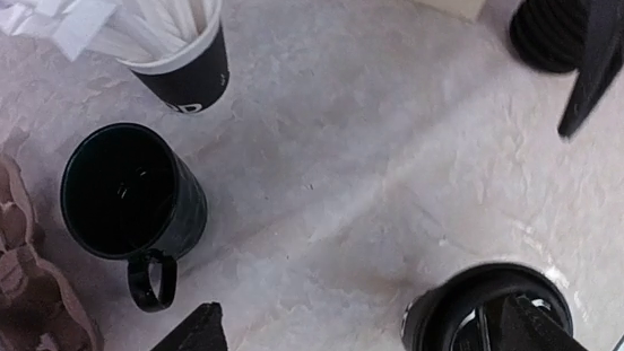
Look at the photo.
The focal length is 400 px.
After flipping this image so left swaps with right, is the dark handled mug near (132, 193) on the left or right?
right

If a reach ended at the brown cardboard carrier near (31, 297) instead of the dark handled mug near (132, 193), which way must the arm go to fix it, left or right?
right

